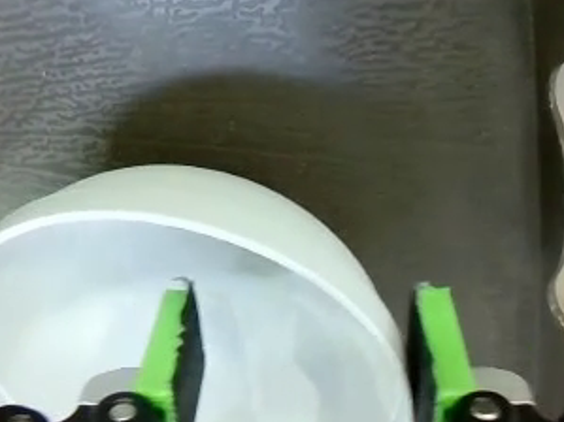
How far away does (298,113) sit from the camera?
16.8 cm

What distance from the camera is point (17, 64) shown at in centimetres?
16.9

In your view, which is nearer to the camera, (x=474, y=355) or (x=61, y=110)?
(x=61, y=110)

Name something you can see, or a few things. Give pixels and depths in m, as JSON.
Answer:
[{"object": "greyish white bowl", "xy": [61, 351], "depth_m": 0.186}]

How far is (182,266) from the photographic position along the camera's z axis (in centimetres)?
18.0

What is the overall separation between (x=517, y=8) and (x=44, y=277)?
13.8 centimetres

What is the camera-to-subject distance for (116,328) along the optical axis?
0.618 feet

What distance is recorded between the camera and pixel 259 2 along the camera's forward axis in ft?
0.50

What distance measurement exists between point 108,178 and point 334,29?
0.06 m

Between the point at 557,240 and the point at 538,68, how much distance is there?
4.9cm

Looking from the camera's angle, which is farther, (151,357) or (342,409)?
(342,409)

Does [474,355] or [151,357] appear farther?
[474,355]

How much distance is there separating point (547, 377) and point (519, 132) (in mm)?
90

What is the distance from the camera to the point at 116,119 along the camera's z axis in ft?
0.57

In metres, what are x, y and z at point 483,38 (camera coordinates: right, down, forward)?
(0.047, -0.039, 0.151)

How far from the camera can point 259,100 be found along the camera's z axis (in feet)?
0.55

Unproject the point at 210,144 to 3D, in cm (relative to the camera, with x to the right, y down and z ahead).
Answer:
(-1.8, -1.7, 17.6)

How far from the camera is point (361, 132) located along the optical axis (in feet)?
0.56
